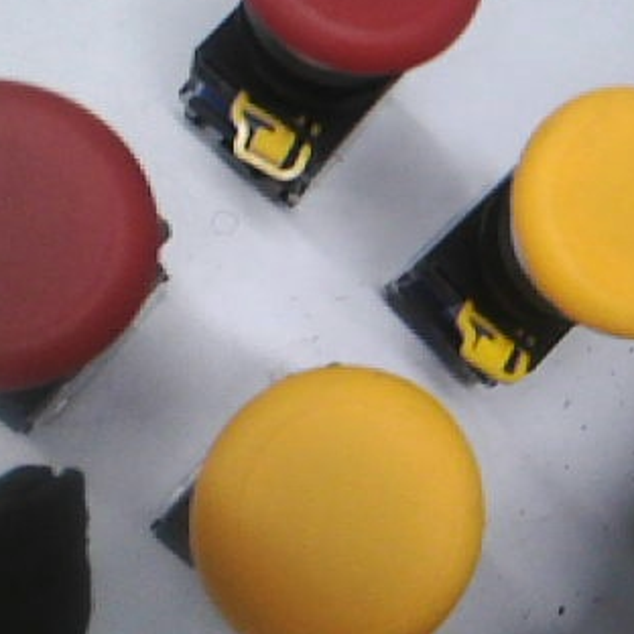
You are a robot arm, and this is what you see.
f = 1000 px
How much jaw opening does the yellow button at column 338, row 504 require? Close to 0.038 m.
Give me the range from the camera to the yellow button at column 338, row 504. The yellow button at column 338, row 504 sits about 0.128 m away.
